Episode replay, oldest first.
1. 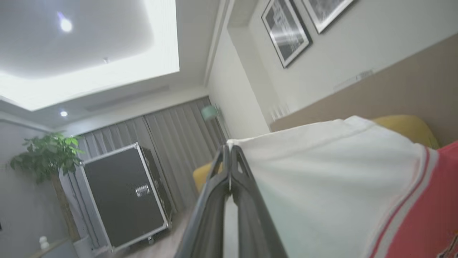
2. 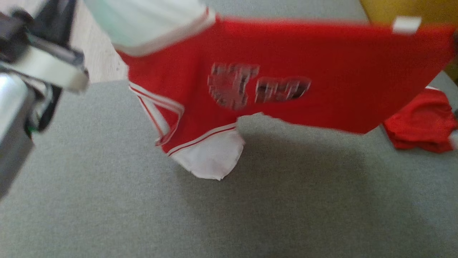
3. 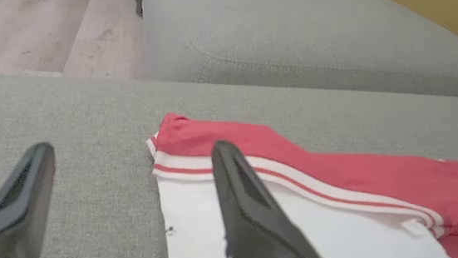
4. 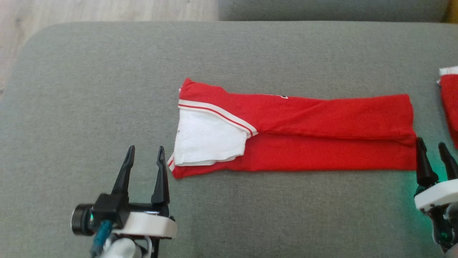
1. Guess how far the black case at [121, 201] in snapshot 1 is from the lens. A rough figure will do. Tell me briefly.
Approximately 213cm.
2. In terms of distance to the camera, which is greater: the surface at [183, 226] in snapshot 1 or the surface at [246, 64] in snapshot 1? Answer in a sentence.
I think the surface at [183, 226] in snapshot 1.
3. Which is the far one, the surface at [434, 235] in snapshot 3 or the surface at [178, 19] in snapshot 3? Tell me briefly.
Looks like the surface at [178, 19] in snapshot 3.
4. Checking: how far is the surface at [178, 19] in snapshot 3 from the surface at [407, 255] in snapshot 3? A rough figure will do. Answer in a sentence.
I get 62cm.
